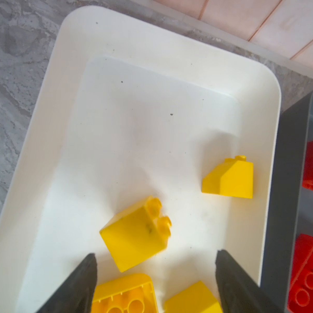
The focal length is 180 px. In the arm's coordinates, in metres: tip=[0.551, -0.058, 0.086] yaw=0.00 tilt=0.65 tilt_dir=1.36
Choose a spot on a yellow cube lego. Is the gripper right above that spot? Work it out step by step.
Yellow cube lego: pixel (136, 232)
Going straight down, the gripper lands at: (147, 244)
Offset right in the image ≈ -0.008 m
Offset up in the image ≈ 0.008 m
Image right, in the arm's axes = (cos(yaw), sin(yaw)) = (cos(0.00), sin(0.00)) = (1.000, 0.000)
Image up, in the arm's axes = (-sin(yaw), cos(yaw)) = (0.000, 1.000)
Move = offset right × image right + offset up × image up = -0.008 × (1.000, 0.000) + 0.008 × (0.000, 1.000) = (-0.008, 0.008) m
New position = tip + move = (0.551, -0.058) + (-0.008, 0.008) = (0.543, -0.050) m
Length of the move = √((-0.008)² + 0.008²) = 0.011 m
Lined up (within 0.02 m)? 0.011 < 0.02, so yes
